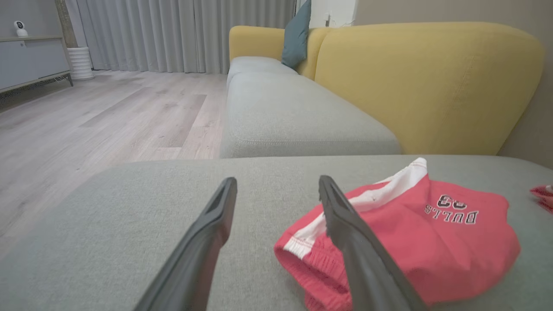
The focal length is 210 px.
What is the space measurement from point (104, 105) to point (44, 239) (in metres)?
2.000

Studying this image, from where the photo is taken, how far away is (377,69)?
84.4 centimetres

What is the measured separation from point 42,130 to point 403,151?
6.537 feet

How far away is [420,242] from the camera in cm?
18.2

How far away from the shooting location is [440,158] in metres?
0.473

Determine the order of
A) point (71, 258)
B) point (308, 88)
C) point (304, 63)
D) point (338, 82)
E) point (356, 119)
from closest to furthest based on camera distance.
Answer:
point (71, 258), point (356, 119), point (308, 88), point (338, 82), point (304, 63)

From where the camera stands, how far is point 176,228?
25.1 cm

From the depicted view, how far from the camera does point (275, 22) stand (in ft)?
10.515

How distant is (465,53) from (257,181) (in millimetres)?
637

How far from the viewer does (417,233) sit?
0.630ft

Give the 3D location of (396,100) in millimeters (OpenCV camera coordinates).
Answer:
(422, -228, 735)

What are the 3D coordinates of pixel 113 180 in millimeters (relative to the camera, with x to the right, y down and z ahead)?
(-266, 25, 338)

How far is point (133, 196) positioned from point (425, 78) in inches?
31.14

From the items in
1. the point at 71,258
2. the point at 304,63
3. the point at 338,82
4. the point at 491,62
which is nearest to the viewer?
the point at 71,258

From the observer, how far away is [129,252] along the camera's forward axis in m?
0.220

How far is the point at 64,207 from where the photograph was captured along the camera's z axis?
0.927ft

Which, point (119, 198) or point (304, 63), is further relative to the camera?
point (304, 63)

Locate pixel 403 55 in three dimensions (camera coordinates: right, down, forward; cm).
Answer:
(43.7, -37.6, 71.0)

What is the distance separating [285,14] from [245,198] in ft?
12.188

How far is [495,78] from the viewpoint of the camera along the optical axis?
517 millimetres

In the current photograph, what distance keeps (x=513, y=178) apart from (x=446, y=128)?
0.233m

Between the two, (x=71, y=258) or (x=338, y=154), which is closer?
(x=71, y=258)

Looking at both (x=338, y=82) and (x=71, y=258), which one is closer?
(x=71, y=258)
